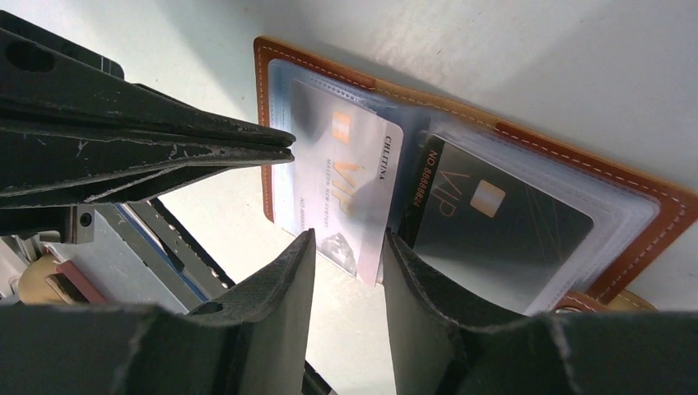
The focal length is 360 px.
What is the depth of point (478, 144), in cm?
11.1
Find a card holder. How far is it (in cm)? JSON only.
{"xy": [675, 199], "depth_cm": 9.7}
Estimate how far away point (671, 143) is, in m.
0.09
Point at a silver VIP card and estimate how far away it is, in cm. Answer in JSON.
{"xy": [347, 146], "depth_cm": 13.7}
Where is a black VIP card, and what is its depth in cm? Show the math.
Location: (483, 222)
Endpoints: (411, 189), (560, 266)
Size in pixels = √((560 − 411)² + (266 − 189)²) = 168 px
Real size ≈ 5.3 cm
Depth = focal length × real size / size in pixels = 360 × 5.3 / 168 = 11.4 cm
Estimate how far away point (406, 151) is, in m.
0.12
